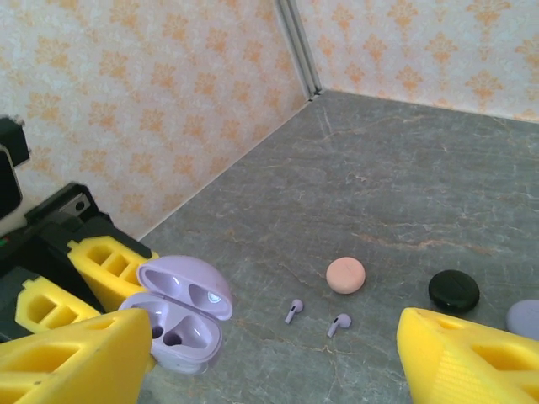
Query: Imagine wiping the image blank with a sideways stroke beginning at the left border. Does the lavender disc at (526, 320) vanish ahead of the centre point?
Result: No.
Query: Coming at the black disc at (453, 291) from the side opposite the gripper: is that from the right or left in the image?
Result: Right.
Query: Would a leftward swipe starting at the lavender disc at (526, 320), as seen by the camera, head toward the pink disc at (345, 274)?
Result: Yes.
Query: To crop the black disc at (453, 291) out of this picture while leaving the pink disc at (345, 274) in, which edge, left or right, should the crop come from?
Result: Right.
